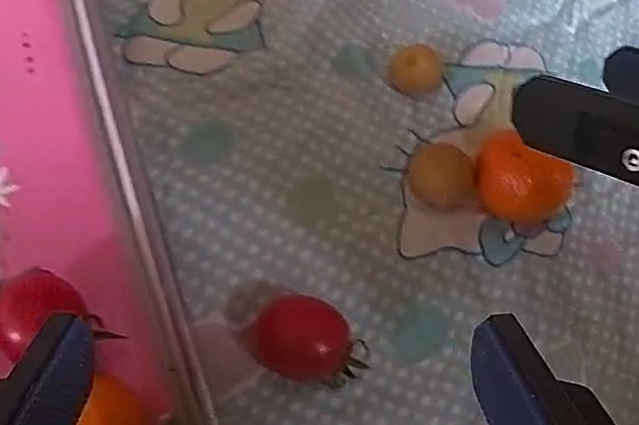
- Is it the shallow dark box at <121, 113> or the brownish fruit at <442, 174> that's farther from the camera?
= brownish fruit
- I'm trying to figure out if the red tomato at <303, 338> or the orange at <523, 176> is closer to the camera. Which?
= red tomato
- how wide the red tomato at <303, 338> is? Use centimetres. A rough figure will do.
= 3
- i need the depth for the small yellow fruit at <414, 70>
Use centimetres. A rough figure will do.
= 27
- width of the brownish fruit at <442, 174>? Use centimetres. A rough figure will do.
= 3
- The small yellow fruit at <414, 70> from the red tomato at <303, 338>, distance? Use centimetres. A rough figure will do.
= 13
